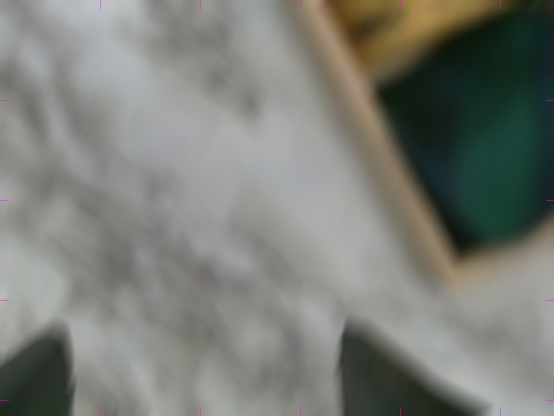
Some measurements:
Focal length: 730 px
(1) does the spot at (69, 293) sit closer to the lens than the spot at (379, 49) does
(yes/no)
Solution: no
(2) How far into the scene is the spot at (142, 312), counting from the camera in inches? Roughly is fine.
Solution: 12
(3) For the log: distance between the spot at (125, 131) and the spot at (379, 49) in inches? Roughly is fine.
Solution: 5
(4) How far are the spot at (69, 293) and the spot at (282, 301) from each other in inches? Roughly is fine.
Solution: 4
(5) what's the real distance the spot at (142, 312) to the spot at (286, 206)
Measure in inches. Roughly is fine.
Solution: 3
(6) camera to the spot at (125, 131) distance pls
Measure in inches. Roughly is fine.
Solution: 12
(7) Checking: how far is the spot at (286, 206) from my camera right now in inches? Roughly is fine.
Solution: 12
